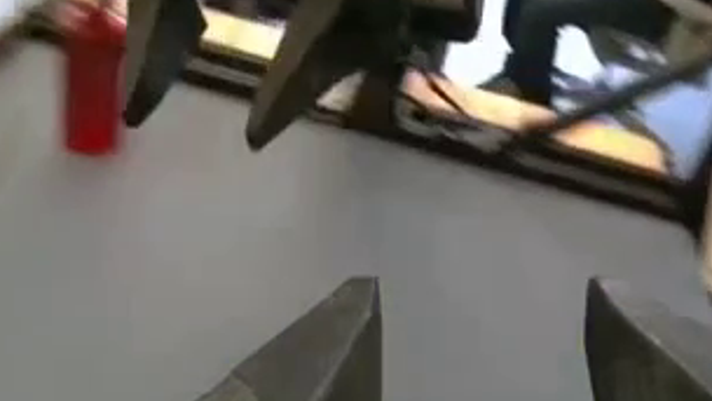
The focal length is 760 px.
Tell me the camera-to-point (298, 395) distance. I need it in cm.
7.1 cm

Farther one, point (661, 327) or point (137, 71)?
point (137, 71)

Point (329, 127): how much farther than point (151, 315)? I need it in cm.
25.6 cm

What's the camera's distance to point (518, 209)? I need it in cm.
75.6 cm

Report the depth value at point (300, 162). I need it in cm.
73.3 cm

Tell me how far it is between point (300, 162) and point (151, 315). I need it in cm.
24.2 cm

